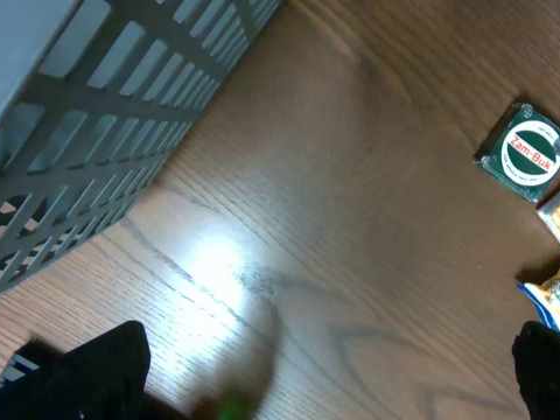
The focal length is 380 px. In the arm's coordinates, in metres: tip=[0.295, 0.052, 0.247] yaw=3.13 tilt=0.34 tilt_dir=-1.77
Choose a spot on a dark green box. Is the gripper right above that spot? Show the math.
Dark green box: at (524, 153)
Spot straight below the gripper: (308, 213)
Offset right in the image ≈ 0.187 m
Offset up in the image ≈ 0.057 m
Image right, in the arm's axes = (cos(yaw), sin(yaw)) = (cos(3.13), sin(3.13)) = (-1.000, 0.012)
Image up, in the arm's axes = (-sin(yaw), cos(yaw)) = (-0.012, -1.000)
Move = offset right × image right + offset up × image up = 0.187 × (-1.000, 0.012) + 0.057 × (-0.012, -1.000) = (-0.188, -0.055) m
Goal = tip + move = (0.295, 0.052) + (-0.188, -0.055) = (0.107, -0.003) m
Distance to move = √((-0.188)² + (-0.055)²) = 0.196 m
Lined up (within 0.02 m)? 0.196 ≥ 0.02, so no
